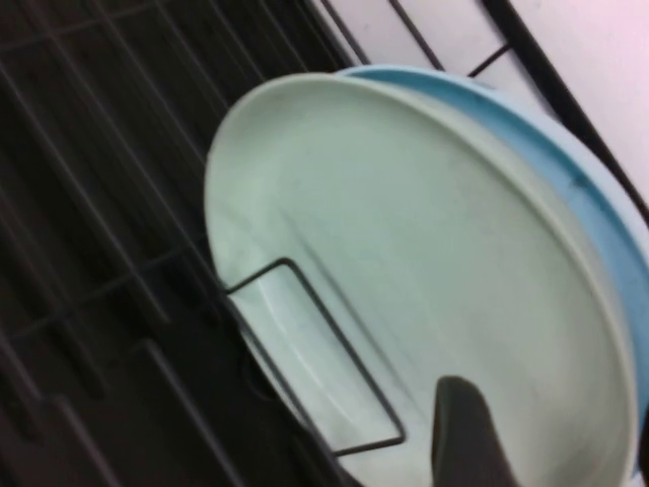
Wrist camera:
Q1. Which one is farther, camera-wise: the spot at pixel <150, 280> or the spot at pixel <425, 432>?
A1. spot at pixel <150, 280>

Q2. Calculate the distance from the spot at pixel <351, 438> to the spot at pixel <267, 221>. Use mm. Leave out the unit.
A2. 113

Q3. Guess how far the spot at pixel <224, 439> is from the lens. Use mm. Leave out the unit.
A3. 309

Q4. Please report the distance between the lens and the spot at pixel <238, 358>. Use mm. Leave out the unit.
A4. 324

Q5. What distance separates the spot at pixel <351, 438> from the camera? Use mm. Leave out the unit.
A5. 298

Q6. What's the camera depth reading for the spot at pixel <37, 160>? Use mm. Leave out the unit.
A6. 313

